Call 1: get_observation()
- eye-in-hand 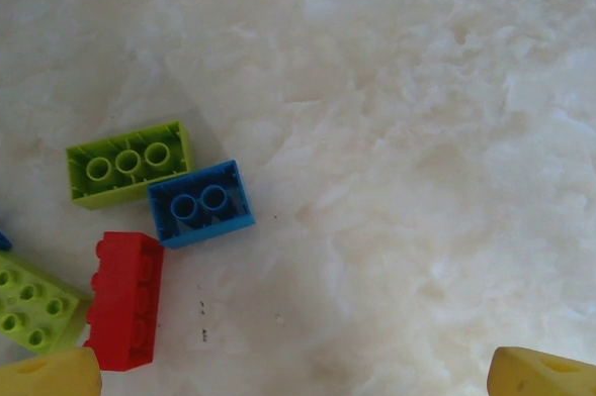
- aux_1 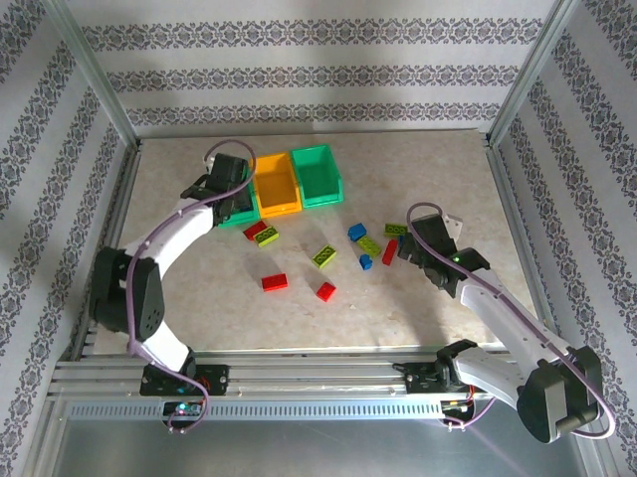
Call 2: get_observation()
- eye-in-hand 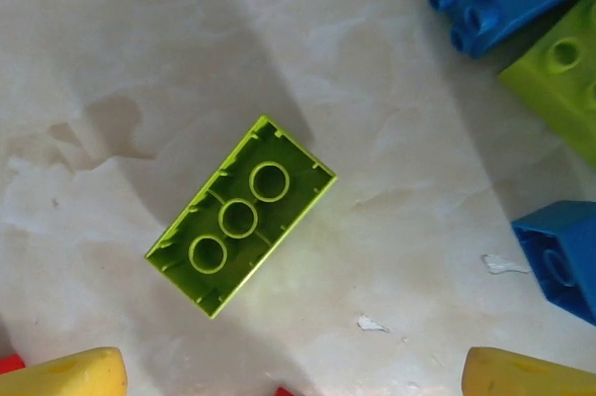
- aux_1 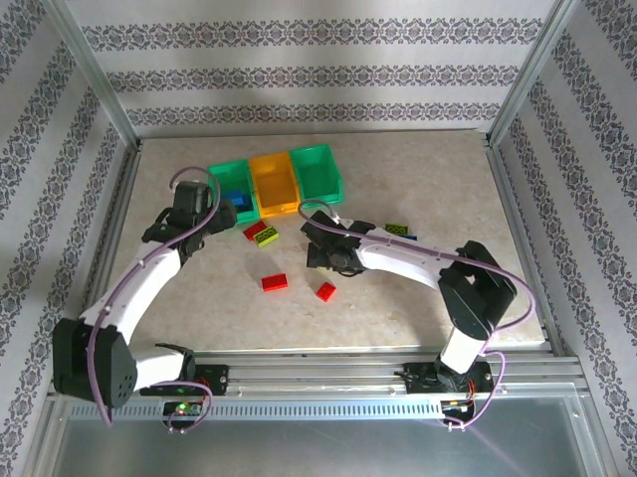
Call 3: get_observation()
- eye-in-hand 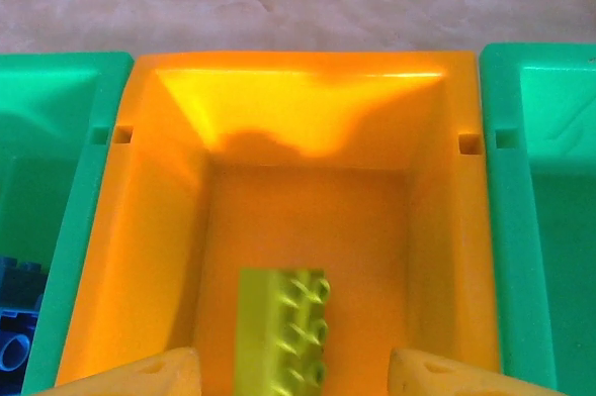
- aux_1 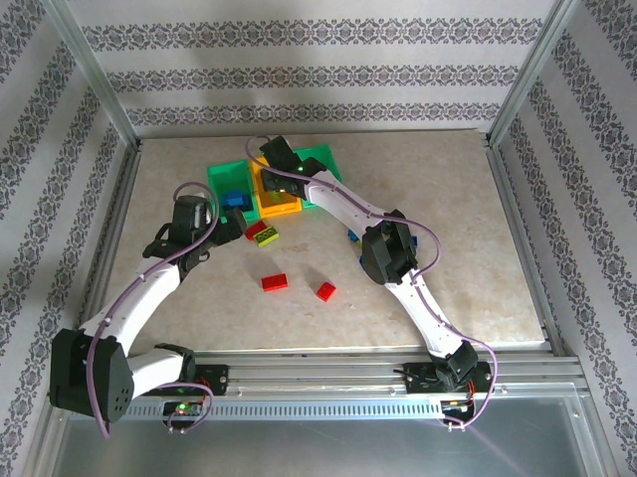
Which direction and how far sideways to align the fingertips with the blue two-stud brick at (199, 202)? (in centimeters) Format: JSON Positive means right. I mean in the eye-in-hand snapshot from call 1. {"right_cm": -4.8}
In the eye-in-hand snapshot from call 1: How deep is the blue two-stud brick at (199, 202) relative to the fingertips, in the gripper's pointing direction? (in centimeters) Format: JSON {"answer_cm": 12.2}
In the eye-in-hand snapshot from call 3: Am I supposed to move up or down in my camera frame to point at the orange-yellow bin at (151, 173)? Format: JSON {"answer": "up"}
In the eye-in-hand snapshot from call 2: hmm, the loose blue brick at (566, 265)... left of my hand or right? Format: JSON {"answer": "right"}
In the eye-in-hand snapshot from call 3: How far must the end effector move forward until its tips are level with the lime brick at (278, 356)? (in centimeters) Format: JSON {"answer_cm": 3.3}
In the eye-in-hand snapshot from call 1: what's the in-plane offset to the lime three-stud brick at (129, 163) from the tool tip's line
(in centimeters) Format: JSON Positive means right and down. {"right_cm": -8.9, "down_cm": -0.6}
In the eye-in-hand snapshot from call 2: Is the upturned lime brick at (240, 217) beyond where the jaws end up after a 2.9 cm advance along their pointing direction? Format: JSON {"answer": true}
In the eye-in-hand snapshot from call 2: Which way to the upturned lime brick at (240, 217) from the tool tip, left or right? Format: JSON {"answer": "left"}
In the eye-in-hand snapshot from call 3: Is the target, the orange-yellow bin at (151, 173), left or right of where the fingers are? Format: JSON {"answer": "left"}
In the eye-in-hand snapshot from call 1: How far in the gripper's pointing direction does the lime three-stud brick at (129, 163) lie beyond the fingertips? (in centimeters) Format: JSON {"answer_cm": 13.9}
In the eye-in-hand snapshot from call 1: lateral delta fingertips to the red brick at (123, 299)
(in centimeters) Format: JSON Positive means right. {"right_cm": -7.8}
